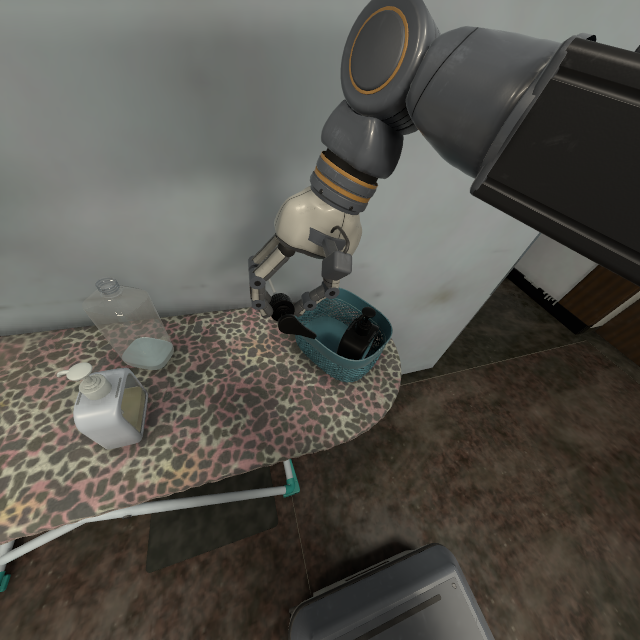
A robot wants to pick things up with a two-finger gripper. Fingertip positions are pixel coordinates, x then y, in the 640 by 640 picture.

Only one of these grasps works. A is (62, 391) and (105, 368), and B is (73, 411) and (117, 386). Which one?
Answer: A

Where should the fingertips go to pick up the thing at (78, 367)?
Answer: [[71, 395], [102, 367]]

